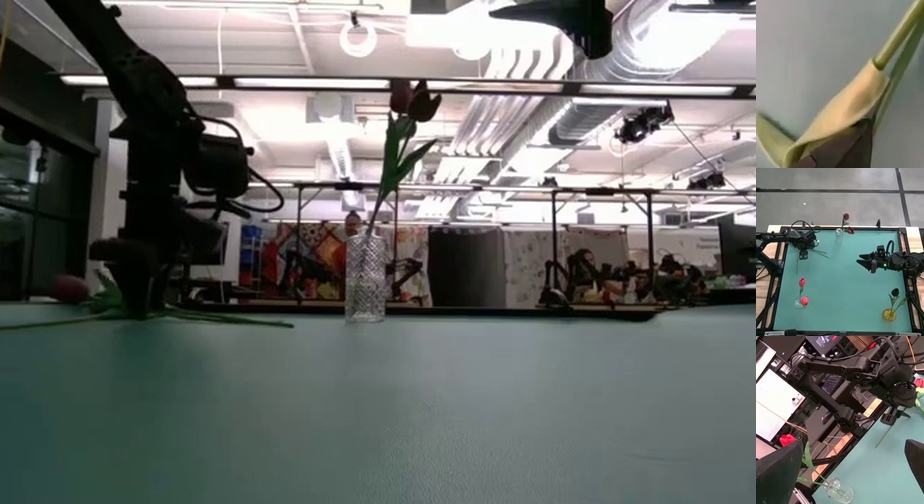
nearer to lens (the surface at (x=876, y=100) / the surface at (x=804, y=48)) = The surface at (x=876, y=100).
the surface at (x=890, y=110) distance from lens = 11 centimeters.
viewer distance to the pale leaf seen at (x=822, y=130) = 11 centimeters.
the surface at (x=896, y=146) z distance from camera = 12 centimeters.
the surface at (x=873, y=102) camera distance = 10 centimeters.
